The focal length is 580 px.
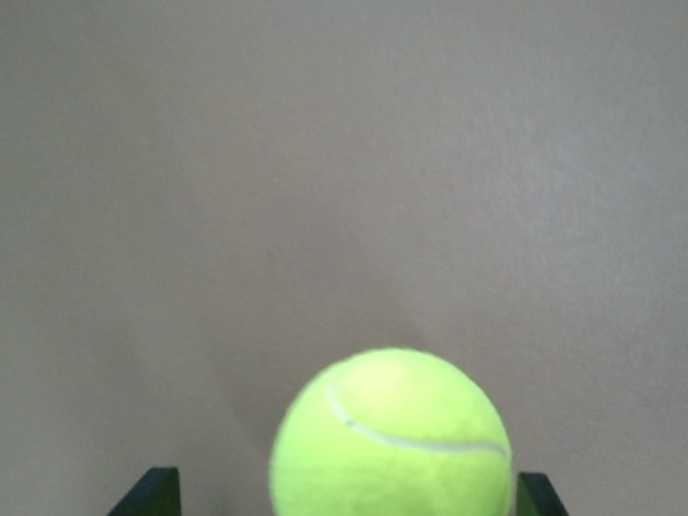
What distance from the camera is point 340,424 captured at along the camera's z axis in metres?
0.152

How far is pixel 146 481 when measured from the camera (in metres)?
0.141

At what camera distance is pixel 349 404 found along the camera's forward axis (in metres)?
0.154

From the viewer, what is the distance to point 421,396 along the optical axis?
15.4cm

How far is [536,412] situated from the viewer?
18.9 centimetres

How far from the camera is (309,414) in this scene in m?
0.160

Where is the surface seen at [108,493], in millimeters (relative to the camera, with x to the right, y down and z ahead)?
(-86, 87, 215)

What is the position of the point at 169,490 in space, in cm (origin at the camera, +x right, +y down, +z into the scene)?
(-4.4, 5.9, 14.6)

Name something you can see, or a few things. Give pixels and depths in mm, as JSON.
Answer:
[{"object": "ball", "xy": [392, 475], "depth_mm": 145}]

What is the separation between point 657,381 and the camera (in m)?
0.184

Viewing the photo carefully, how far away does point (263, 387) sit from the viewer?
210 mm
